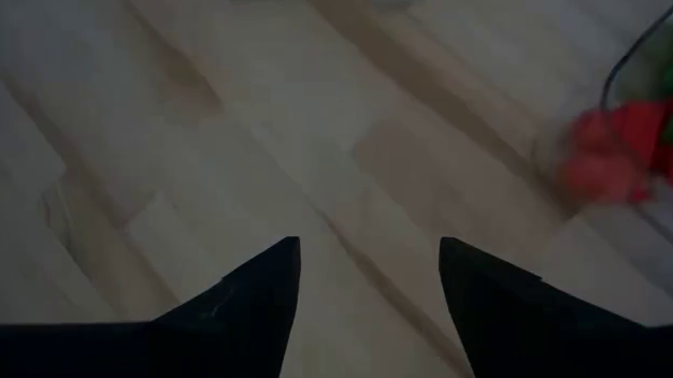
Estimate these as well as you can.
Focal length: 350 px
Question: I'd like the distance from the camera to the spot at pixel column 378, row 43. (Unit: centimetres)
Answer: It's about 28.3 cm away.

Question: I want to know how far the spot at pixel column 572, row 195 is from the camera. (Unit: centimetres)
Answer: Depth: 25.1 cm.

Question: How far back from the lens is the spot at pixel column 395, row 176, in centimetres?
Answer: Maybe 27.0 cm.

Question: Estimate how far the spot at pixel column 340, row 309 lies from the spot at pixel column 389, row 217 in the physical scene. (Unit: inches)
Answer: Roughly 3.1 in in a straight line.

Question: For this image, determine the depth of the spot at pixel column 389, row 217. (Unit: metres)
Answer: Estimated at 0.267 m.

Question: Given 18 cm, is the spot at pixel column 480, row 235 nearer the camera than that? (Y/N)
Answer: N

